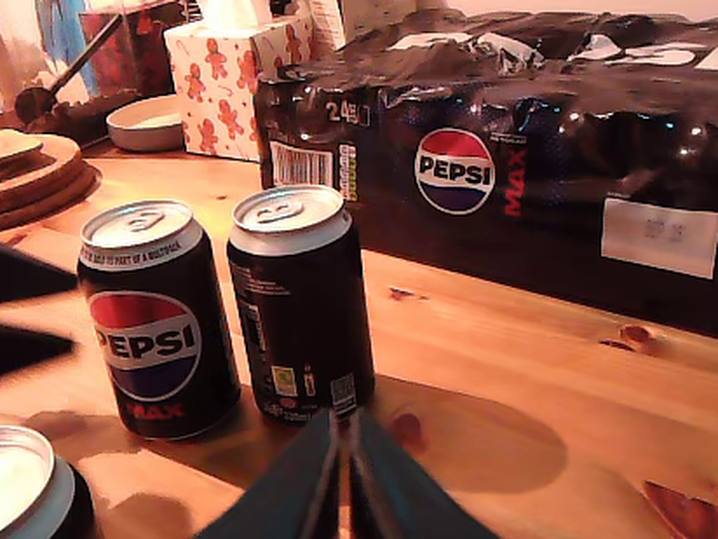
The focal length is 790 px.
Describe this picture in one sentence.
Dark Pepsi Max cans stand on a wooden table in front of a large plastic-wrapped pack of the same drink, with a patterned tissue box behind and dark gripper parts in the foreground.

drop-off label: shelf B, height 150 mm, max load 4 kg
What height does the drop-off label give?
The label gives a height of 150 mm.

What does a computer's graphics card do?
It processes and produces the images shown on the screen.

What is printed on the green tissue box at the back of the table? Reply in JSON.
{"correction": "the tissue box is white, not green", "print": "red gingerbread figures"}

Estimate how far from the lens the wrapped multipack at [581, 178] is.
about 45.3 centimetres

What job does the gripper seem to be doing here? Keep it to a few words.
Handling drink cans on a table

